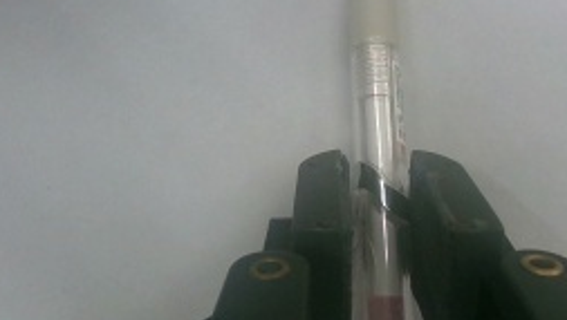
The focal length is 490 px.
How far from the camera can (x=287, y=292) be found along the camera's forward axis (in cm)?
6.5

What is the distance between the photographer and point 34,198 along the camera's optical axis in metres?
0.119

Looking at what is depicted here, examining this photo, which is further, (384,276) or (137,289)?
(137,289)

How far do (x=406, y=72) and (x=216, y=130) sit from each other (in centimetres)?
4.9

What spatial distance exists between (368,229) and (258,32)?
0.067 metres

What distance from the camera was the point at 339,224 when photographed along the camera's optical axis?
0.244 ft

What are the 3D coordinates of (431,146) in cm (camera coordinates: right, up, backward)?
(3.5, 0.3, -11.3)

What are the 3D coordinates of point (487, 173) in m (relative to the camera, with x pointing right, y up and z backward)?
(0.047, -0.003, -0.108)

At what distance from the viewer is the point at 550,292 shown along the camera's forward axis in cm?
6.0

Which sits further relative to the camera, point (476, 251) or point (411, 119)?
point (411, 119)

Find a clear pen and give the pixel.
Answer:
(377,151)

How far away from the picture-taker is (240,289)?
0.218 ft

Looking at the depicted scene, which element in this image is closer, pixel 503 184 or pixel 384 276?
pixel 384 276

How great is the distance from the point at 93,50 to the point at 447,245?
104 millimetres

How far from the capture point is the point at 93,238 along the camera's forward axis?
0.114m

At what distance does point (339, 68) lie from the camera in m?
0.123

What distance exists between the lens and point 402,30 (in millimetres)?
125
